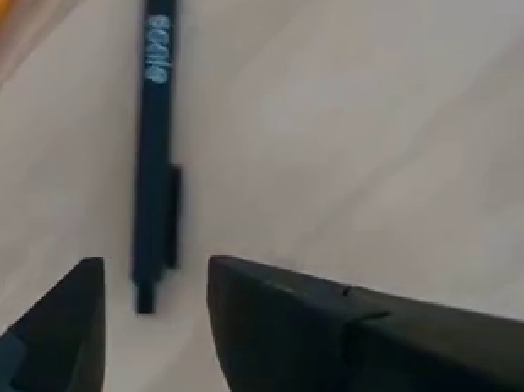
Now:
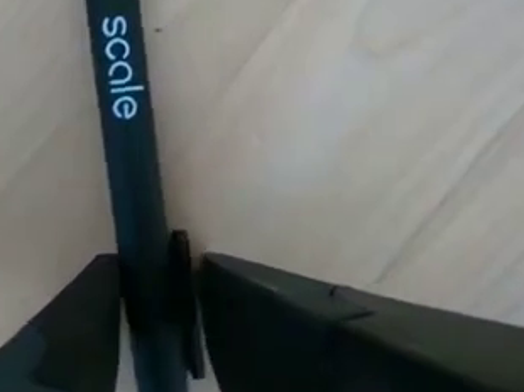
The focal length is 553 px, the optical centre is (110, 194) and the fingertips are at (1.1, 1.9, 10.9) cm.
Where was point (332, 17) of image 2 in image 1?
[309, 35]
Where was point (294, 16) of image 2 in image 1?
[283, 31]
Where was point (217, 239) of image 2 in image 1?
[209, 180]
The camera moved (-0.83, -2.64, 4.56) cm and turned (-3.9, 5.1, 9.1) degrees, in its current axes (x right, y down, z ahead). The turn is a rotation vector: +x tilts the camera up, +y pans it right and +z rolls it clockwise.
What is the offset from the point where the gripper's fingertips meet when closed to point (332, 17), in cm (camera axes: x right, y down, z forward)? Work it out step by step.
Match in image 1: (309, 35)
Lens distortion: small
Corrected for the turn = (309, 35) rotated by (3.9, -5.1, -9.1) degrees = (229, -28)
Shift in x = 229 − 332 = -103 px
Pixels from centre = 229 − 110 = 119 px
Depth = (focal length × move right − pixels from centre × move ahead) ÷ shift = (553 × (-0.83) − 119 × 4.56) ÷ (-103) = (-458.99 − 542.64) ÷ (-103) = -1001.63 ÷ (-103) = 9.7 cm
Right of the camera = (x − centre x) × depth ÷ focal length = (332 − 110) × 9.7 ÷ 553 = 3.9 cm
Down from the camera = (y − centre y) × depth ÷ focal length = (17 − 194) × 9.7 ÷ 553 = -3.1 cm
Offset = (right, down, depth) − fingertips = (3.9, -3.1, 9.7) − (1.1, 1.9, 10.9) = (2.8, -5.0, -1.2) cm
Between the fingers? no
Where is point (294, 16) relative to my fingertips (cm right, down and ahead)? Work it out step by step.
Match in image 1: (283, 31)
Lens distortion: small
Corrected for the turn = (283, 31) rotated by (3.9, -5.1, -9.1) degrees = (203, -28)
Shift in x = 203 − 294 = -91 px
Pixels from centre = 203 − 110 = 93 px
Depth = (focal length × move right − pixels from centre × move ahead) ÷ shift = (553 × (-0.83) − 93 × 4.56) ÷ (-91) = (-458.99 − 424.08) ÷ (-91) = -883.07 ÷ (-91) = 9.7 cm
Right of the camera = (x − centre x) × depth ÷ focal length = (294 − 110) × 9.7 ÷ 553 = 3.2 cm
Down from the camera = (y − centre y) × depth ÷ focal length = (16 − 194) × 9.7 ÷ 553 = -3.1 cm
Offset = (right, down, depth) − fingertips = (3.2, -3.1, 9.7) − (1.1, 1.9, 10.9) = (2.1, -5.0, -1.2) cm
Between the fingers? no
